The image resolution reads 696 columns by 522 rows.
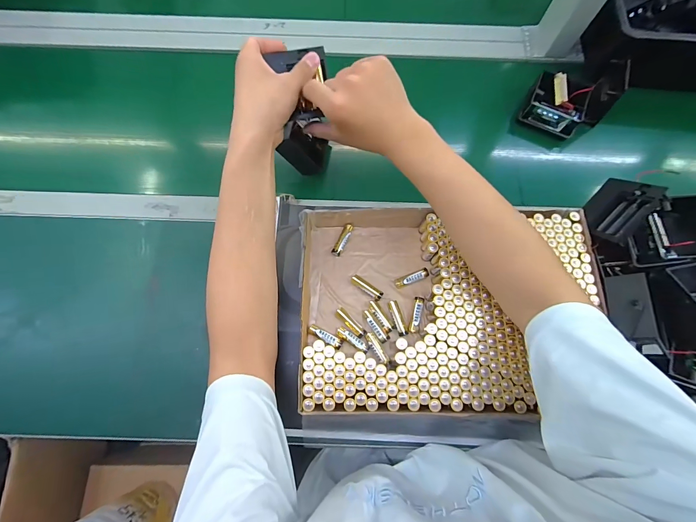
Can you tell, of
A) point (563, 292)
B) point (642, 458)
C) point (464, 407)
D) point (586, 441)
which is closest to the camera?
point (642, 458)

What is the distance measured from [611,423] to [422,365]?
0.580 ft

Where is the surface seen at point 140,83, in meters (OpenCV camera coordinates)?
(-0.665, -0.569, 0.996)

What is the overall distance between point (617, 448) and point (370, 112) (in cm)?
35.2

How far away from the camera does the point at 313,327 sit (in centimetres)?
42.0

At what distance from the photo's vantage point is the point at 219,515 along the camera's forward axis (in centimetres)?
23.6

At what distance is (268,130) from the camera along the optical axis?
0.34 metres

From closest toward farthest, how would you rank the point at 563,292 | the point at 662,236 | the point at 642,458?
the point at 642,458 < the point at 563,292 < the point at 662,236

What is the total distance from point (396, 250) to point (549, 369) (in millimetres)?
237

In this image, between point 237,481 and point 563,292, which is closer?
point 237,481

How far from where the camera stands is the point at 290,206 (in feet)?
1.59

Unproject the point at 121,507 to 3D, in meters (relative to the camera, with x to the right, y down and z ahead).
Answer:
(-0.296, 0.321, 0.406)

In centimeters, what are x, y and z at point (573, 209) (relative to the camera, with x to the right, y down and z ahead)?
(30.9, -7.1, 43.4)

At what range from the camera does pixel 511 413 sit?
14.17 inches

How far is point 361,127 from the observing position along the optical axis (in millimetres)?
340

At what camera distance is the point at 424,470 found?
1.153ft

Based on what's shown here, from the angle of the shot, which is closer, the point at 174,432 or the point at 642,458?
the point at 642,458

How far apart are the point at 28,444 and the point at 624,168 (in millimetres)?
994

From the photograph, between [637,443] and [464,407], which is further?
[464,407]

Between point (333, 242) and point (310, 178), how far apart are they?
13.0 centimetres

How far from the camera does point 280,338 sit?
0.41 meters

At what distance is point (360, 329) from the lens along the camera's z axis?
16.61 inches

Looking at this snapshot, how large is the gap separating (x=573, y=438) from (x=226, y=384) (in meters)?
0.31
